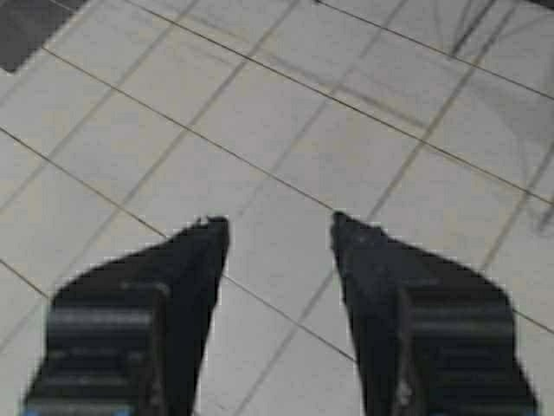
real distance the spot at [527, 289] to the spot at [471, 152] (cm) = 37
the spot at [294, 63] compared to the spot at [527, 289], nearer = spot at [527, 289]
the spot at [364, 142] depth from viewpoint (cm) = 148
depth at the spot at [471, 152] (cm) = 143
distance camera to the spot at [537, 143] (cm) = 142
